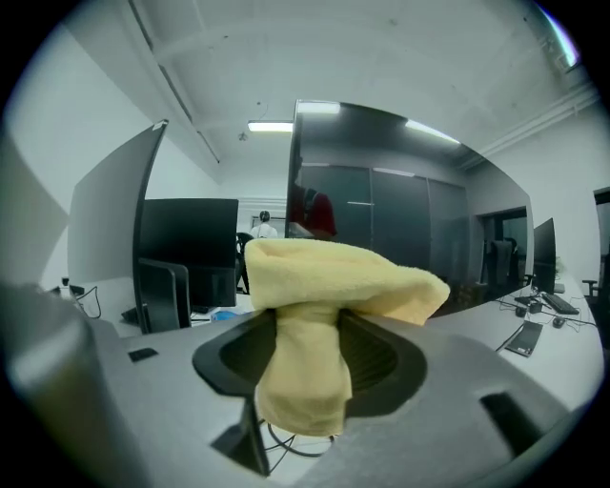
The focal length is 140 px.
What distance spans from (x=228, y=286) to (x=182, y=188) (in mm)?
2581

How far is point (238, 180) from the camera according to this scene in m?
3.19

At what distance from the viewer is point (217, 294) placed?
1.419ft

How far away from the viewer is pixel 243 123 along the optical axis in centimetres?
227.3

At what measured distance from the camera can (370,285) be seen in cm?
8.0

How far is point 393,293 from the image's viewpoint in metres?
0.08

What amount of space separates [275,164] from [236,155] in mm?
1075

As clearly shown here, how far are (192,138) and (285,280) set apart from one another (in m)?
3.56

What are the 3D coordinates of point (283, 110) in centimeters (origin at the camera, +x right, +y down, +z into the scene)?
(-41.1, -232.6, 204.8)

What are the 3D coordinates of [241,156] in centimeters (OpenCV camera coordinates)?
(-166.1, -212.3, 320.7)

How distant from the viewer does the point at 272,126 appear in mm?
1854

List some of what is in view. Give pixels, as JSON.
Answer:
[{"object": "yellow cloth", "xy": [328, 271]}]

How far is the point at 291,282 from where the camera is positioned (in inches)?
3.19

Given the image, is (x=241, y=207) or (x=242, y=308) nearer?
(x=242, y=308)

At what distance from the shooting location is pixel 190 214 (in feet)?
1.34

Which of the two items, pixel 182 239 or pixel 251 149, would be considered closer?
pixel 182 239

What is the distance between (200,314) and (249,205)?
296.5cm

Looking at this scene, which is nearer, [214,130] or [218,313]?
[218,313]
